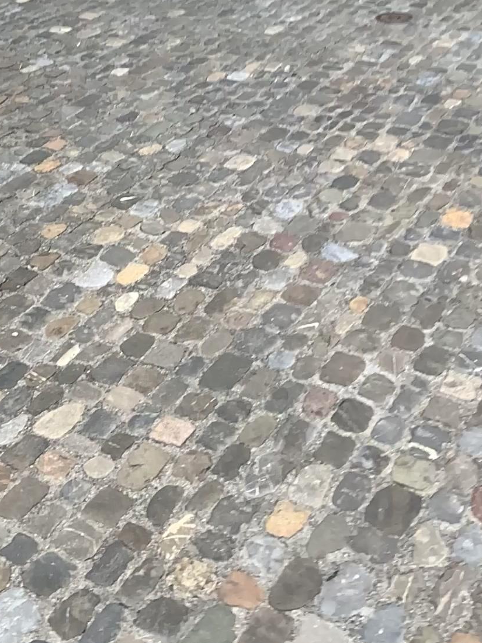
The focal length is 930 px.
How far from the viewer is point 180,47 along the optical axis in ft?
14.2

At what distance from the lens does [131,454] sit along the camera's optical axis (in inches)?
84.2

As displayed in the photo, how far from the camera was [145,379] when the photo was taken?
2.35 m

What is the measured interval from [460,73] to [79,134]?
66.8 inches

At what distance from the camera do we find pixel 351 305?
2619mm

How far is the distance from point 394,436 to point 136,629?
2.46 feet

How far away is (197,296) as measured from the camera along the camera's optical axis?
2.66 metres

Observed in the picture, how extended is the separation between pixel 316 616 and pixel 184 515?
13.7 inches

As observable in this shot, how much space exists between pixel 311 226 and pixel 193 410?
0.95m

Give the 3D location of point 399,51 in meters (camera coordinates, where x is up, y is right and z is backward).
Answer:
(1.23, 0.72, -4.21)

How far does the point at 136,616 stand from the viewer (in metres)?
1.79

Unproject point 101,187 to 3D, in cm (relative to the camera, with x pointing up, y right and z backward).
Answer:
(47, -49, -321)

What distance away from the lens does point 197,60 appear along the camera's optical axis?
4.19 m

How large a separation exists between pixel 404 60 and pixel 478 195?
125cm

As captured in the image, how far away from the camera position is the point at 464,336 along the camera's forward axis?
250cm

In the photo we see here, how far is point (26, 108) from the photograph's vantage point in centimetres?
383

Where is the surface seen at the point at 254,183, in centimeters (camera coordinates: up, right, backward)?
(48, 5, -323)
